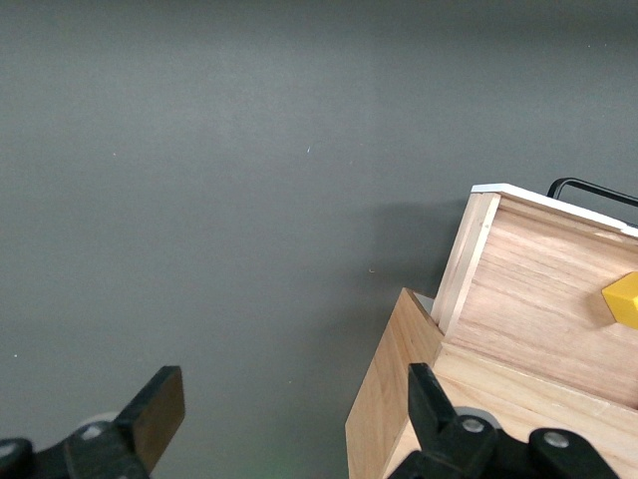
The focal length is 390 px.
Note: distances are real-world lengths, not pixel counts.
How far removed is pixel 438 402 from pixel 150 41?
60.4 cm

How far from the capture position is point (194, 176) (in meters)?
0.57

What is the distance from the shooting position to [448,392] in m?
0.40

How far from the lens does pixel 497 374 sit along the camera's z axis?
0.40 metres

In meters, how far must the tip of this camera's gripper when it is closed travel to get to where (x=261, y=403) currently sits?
0.53

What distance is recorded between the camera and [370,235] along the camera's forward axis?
0.59 m

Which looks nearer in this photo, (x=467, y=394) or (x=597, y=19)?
(x=467, y=394)

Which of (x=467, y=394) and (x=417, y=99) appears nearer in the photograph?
(x=467, y=394)

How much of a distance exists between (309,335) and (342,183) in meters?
0.25

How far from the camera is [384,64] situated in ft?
1.78

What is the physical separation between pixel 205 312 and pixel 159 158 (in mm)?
247

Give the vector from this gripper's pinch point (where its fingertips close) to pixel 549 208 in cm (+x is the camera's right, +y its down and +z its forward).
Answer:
(25.1, -10.0, 24.1)

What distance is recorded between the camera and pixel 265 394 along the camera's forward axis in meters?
0.64

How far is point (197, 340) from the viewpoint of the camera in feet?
2.05

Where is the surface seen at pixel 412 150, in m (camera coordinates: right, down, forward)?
(0.132, -0.137, 0.564)

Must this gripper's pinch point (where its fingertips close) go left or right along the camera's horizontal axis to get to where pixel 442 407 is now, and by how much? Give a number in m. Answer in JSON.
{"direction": "right", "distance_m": 0.047}

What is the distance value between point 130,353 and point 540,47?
776mm

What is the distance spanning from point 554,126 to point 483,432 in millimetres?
582

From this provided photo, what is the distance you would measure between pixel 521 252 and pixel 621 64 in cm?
31.9

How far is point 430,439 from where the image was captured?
4.72 inches

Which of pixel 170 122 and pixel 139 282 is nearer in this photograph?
pixel 170 122

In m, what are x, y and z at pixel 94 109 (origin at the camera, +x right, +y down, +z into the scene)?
(-0.332, -0.196, 0.558)

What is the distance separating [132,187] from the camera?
0.58 meters

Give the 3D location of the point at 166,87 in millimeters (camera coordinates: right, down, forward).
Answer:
(-223, -224, 551)

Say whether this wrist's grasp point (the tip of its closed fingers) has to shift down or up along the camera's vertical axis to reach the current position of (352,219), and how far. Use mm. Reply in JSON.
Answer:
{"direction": "up", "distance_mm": 99}
